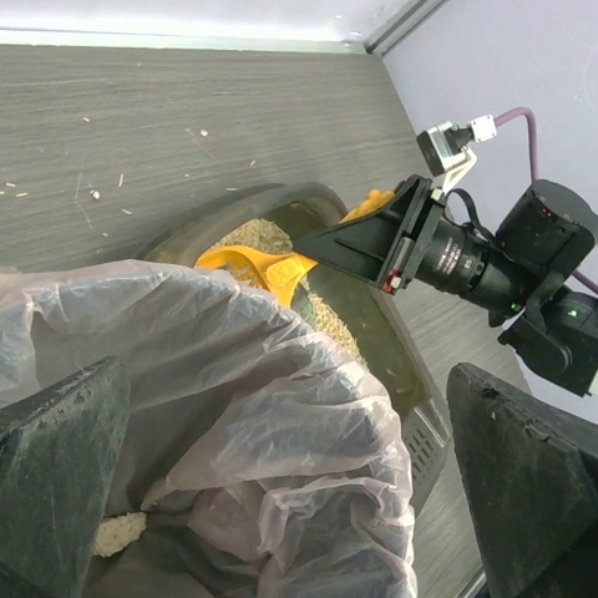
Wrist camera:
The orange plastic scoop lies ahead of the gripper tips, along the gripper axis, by 235 millimetres.
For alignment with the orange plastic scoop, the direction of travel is left.
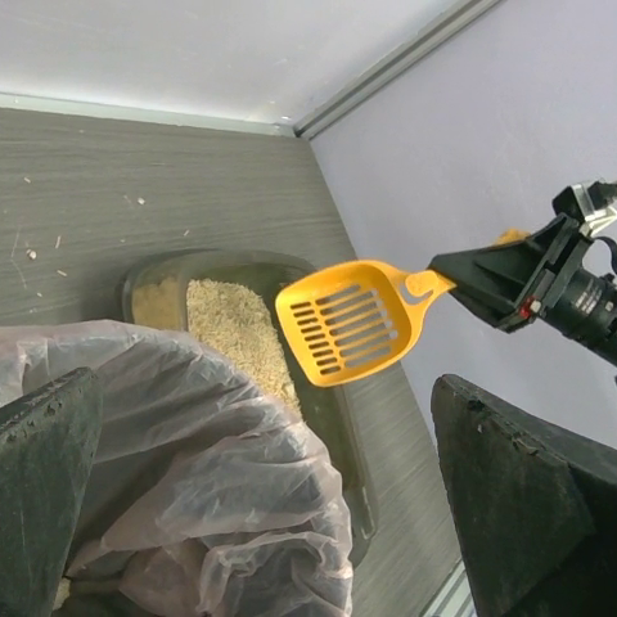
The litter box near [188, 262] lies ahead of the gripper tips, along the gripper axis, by 267 millimetres.
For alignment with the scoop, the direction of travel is right.
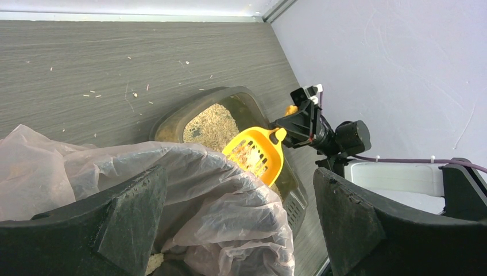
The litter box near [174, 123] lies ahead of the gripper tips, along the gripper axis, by 200 millimetres.
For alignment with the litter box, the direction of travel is left.
